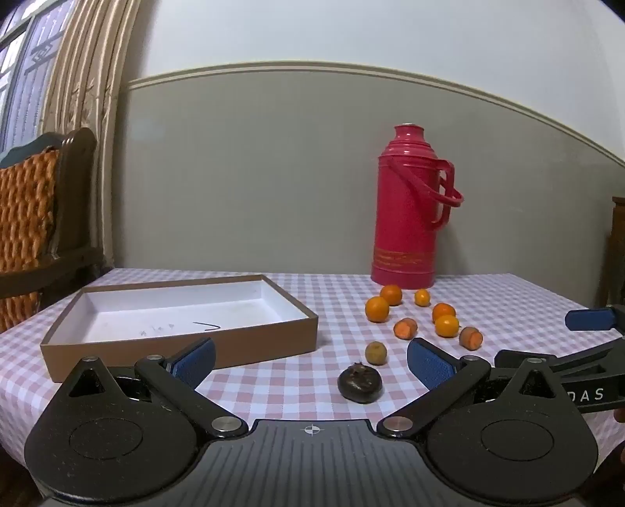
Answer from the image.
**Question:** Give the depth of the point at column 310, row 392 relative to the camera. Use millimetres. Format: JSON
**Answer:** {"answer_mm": 268}

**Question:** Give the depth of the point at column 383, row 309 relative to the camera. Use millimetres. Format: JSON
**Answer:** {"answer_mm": 433}

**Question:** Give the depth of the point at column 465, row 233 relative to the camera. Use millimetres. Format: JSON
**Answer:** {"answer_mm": 755}

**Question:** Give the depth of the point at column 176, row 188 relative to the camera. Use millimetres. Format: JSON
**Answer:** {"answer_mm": 697}

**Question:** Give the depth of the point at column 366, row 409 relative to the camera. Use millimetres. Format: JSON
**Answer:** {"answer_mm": 242}

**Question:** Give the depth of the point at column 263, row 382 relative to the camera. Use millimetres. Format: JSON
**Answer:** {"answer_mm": 282}

